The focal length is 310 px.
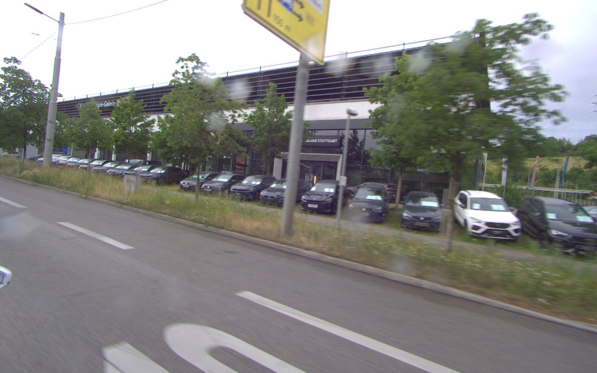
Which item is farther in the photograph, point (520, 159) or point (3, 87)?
point (3, 87)

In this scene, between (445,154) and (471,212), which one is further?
(471,212)

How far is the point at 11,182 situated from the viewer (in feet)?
60.8

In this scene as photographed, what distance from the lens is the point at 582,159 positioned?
13946 millimetres

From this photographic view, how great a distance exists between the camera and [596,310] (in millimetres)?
5359

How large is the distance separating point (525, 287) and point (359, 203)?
8926 mm

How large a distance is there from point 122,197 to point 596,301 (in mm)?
15699

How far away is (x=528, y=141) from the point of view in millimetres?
6796

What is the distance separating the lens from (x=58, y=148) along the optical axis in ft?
78.8

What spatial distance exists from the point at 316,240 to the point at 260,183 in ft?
38.1

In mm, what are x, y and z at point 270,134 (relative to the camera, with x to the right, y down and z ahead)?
(-2073, -4095, 21437)

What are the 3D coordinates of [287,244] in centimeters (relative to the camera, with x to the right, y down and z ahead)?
(-34, 127, 820)

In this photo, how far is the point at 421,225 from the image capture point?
1294 centimetres

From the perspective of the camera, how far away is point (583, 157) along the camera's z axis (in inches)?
554

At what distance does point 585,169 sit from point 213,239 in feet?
55.3

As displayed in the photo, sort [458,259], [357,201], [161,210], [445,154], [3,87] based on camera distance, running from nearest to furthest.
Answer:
1. [458,259]
2. [445,154]
3. [161,210]
4. [357,201]
5. [3,87]

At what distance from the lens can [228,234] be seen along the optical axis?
916 cm

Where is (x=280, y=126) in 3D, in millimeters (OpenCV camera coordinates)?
(-1469, -4984, 23388)

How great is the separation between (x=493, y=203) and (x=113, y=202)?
1661 cm

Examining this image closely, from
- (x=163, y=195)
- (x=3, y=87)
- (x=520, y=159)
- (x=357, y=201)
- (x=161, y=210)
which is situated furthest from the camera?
(x=3, y=87)

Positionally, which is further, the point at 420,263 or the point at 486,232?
the point at 486,232

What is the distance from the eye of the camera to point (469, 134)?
6435mm

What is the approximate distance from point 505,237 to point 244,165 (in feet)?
130
